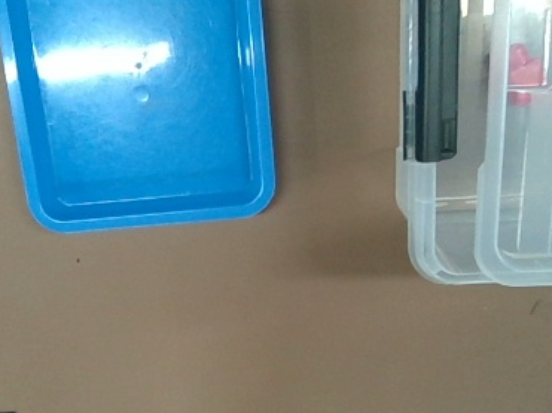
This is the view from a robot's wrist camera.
the spot at (x=185, y=0) to the spot at (x=100, y=233) dist (cm):
26.7
the spot at (x=234, y=54) z-depth (cm):
60.4
camera range to the spot at (x=70, y=226) (cm):
60.4
the spot at (x=511, y=208) depth (from camera) (cm):
64.7
lens-to-spot at (x=100, y=233) distance (cm):
63.5
